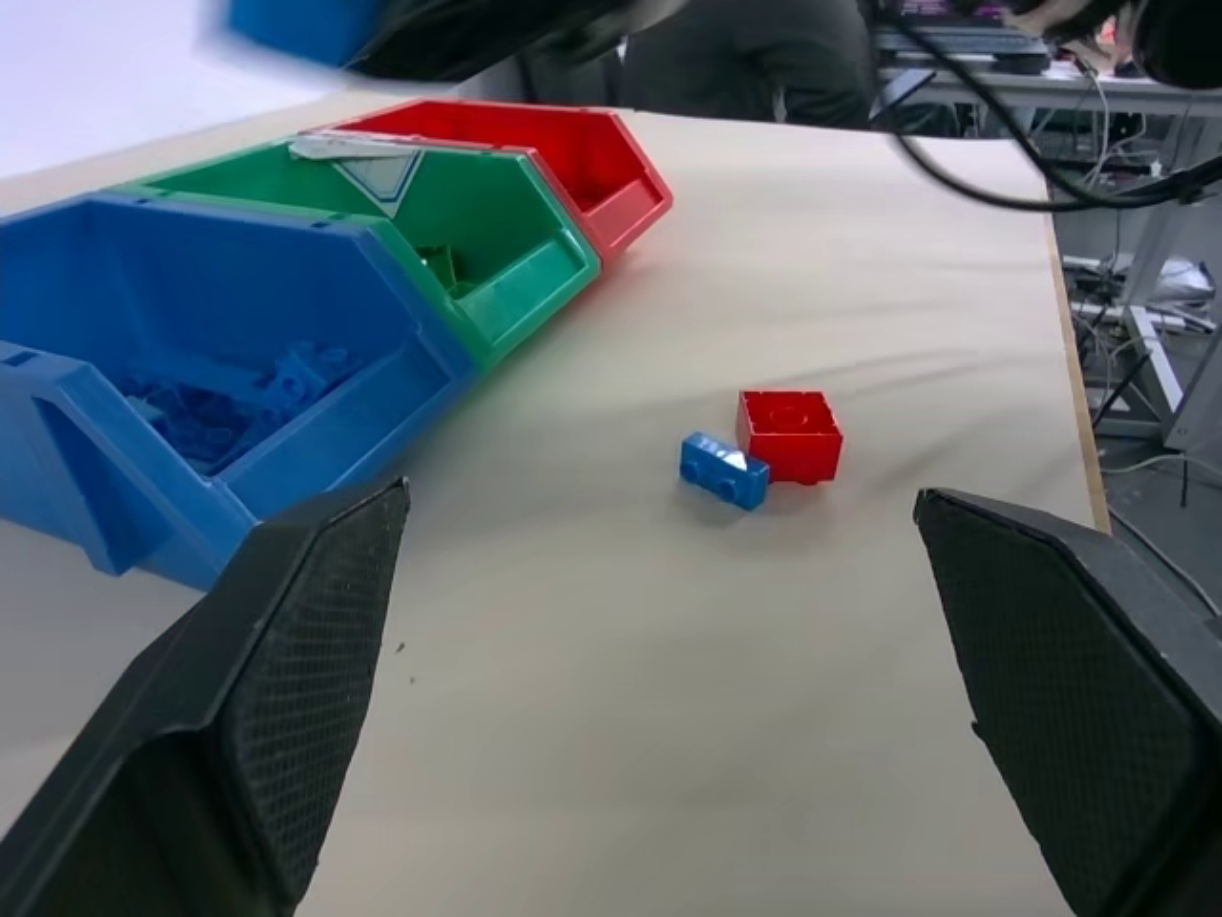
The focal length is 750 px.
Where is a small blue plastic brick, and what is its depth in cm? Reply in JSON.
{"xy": [715, 467], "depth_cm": 25.0}
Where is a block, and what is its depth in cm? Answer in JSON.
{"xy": [787, 430], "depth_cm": 26.0}
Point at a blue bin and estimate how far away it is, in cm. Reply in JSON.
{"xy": [128, 291], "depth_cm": 30.4}
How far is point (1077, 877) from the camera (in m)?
0.068
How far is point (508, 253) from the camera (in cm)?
37.1
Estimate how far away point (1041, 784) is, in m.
0.074
